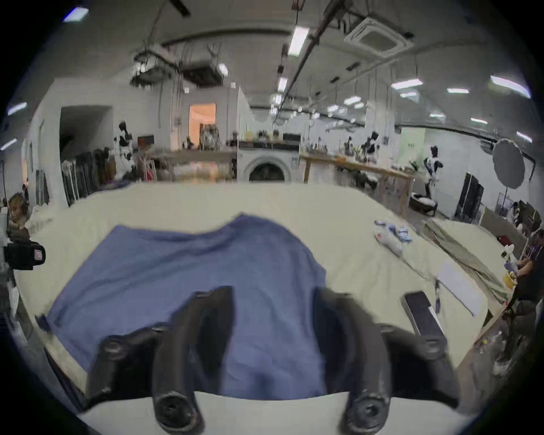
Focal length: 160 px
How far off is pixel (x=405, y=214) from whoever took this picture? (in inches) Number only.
96.6
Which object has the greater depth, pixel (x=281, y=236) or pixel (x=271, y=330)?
pixel (x=281, y=236)
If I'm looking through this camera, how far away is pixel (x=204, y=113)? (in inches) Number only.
205.1
